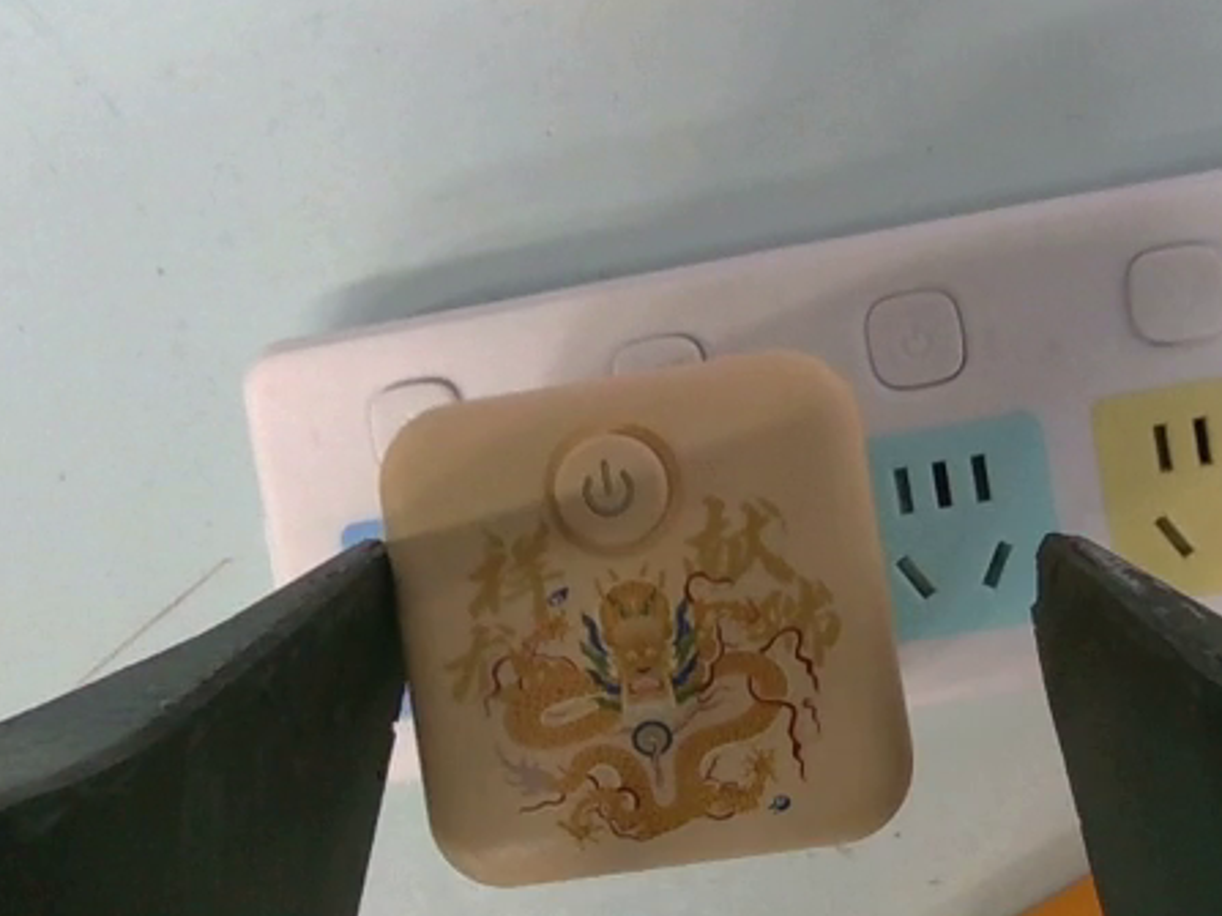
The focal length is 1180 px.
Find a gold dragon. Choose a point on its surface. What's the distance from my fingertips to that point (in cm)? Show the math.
Where the fingertips would meet: at (721, 561), depth ≈ 14.9 cm
Gold dragon: at (652, 613), depth ≈ 13.2 cm
Ahead = object depth − fingertip depth = 13.2 − 14.9 = -1.7 cm
Right of the fingertips ≈ -0.8 cm
Down from the fingertips ≈ 0.4 cm
Distance = √(ahead² + right² + down²) = √((-1.7)² + (-0.8)² + 0.4²) = 1.9 cm
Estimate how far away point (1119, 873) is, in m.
0.118
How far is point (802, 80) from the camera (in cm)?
22.0
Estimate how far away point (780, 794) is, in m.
0.128
